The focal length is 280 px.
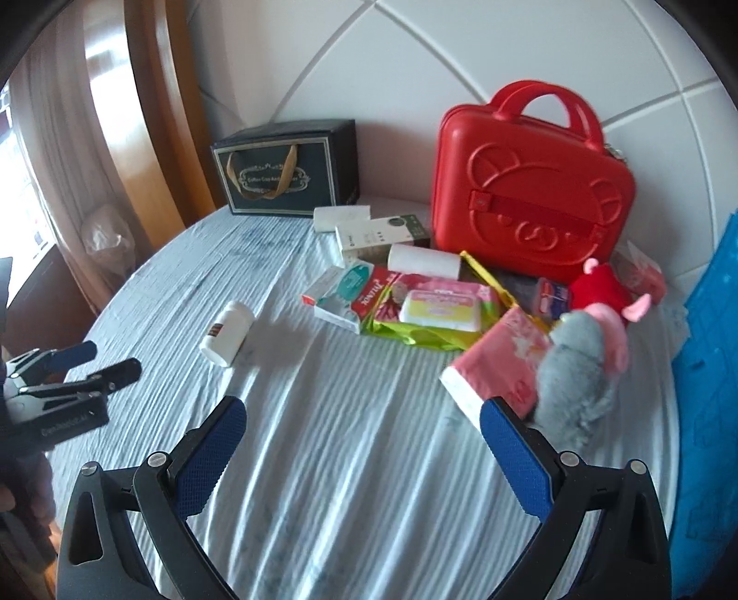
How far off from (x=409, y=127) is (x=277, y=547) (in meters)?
0.65

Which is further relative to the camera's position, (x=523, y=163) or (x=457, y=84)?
(x=457, y=84)

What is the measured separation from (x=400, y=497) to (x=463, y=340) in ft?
0.59

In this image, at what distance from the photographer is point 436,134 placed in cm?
43.6

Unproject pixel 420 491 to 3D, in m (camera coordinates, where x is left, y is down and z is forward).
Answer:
(-0.055, 0.169, 0.234)

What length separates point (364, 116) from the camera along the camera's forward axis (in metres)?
0.46

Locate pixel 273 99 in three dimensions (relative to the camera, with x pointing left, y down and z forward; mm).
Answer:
(200, -478, 472)

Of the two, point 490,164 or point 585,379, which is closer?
point 585,379

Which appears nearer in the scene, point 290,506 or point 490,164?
point 290,506

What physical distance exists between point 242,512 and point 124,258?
4.130 feet

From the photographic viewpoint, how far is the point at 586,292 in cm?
29.5

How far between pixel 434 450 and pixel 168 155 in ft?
2.77

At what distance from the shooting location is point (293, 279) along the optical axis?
42.8 centimetres

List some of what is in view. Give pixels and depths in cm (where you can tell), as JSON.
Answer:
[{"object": "red case", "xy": [530, 194], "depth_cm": 28.8}, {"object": "white padded headboard", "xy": [369, 69]}, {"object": "pink tissue pack", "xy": [502, 364], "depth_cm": 25.0}, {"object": "gray plush toy", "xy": [576, 383], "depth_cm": 19.8}, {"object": "green wipes pack", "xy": [433, 314], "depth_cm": 32.6}]

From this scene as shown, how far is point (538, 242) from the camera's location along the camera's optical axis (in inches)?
12.99

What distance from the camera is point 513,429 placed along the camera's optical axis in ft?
0.27

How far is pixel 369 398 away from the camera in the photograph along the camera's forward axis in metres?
0.30

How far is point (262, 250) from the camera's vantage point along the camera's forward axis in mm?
482
